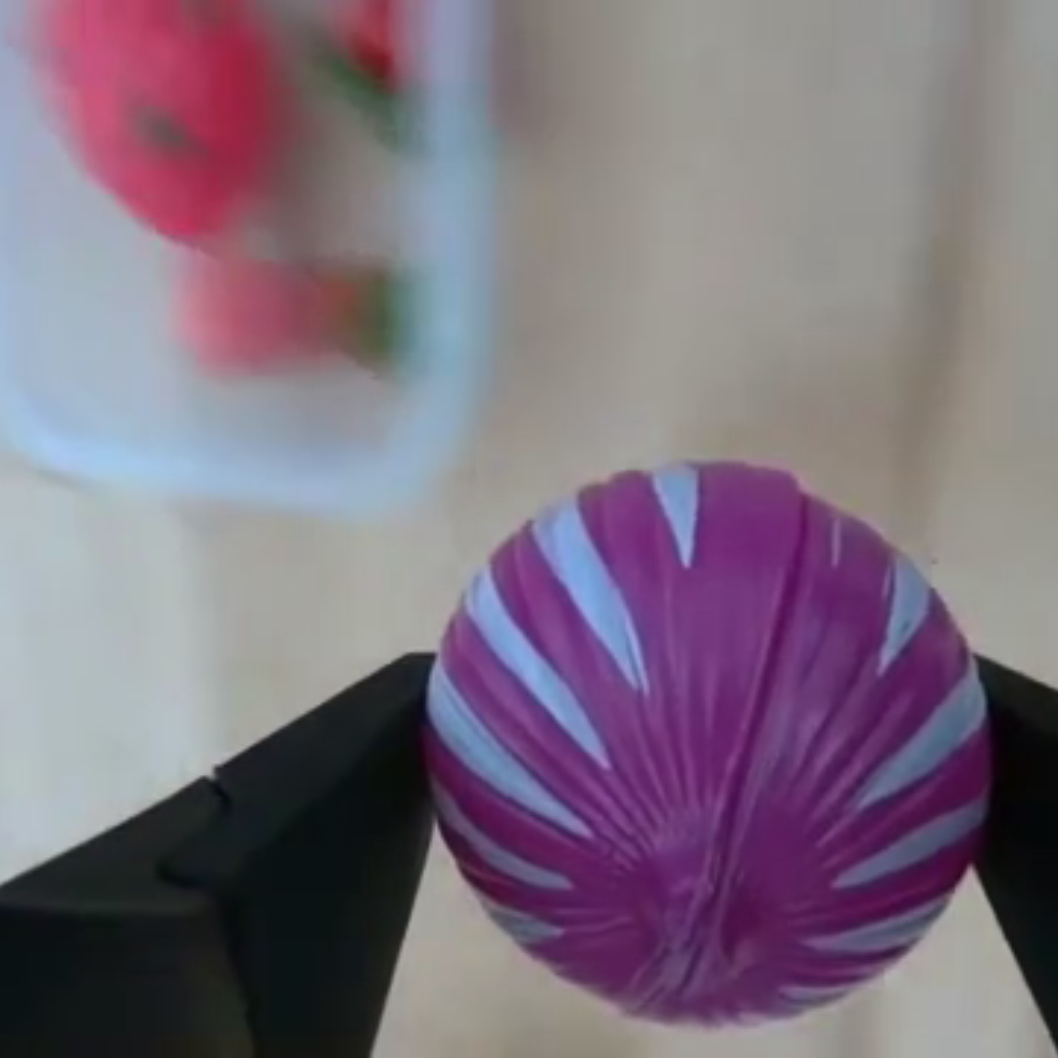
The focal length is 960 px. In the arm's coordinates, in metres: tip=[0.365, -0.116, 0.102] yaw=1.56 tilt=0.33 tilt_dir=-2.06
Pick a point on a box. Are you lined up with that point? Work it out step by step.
Box: pixel (207, 251)
Spot straight below the gripper: (698, 703)
Offset right in the image ≈ -0.138 m
Offset up in the image ≈ 0.064 m
Image right, in the arm's axes = (cos(yaw), sin(yaw)) = (cos(1.56), sin(1.56)) = (0.011, 1.000)
Image up, in the arm's axes = (-sin(yaw), cos(yaw)) = (-1.000, 0.011)
Move = offset right × image right + offset up × image up = -0.138 × (0.011, 1.000) + 0.064 × (-1.000, 0.011) = (-0.066, -0.137) m
Target = tip + move = (0.365, -0.116) + (-0.066, -0.137) = (0.299, -0.253) m
Length of the move = √((-0.066)² + (-0.137)²) = 0.152 m
Lined up (within 0.02 m)? 0.152 ≥ 0.02, so no
